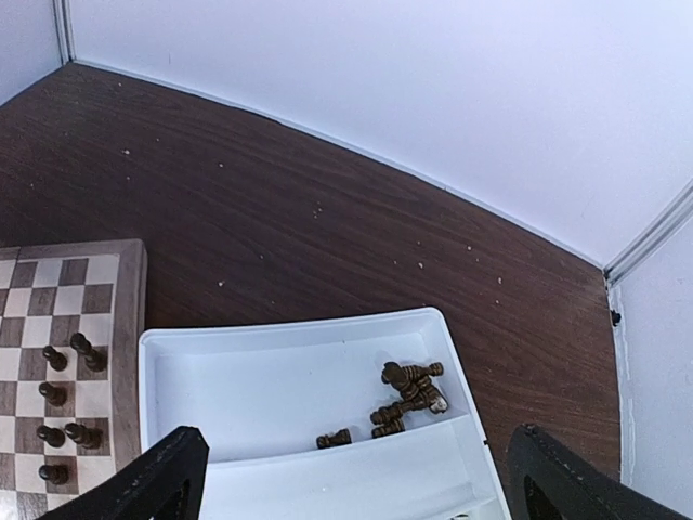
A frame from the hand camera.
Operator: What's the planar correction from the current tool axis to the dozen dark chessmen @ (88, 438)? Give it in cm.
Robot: 19.2 left, 11.0 down
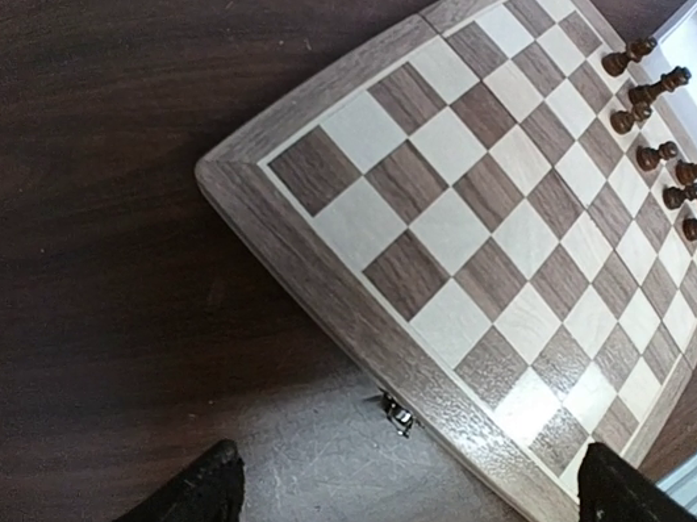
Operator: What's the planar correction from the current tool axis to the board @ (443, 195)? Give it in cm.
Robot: 1.5 right, 2.1 up
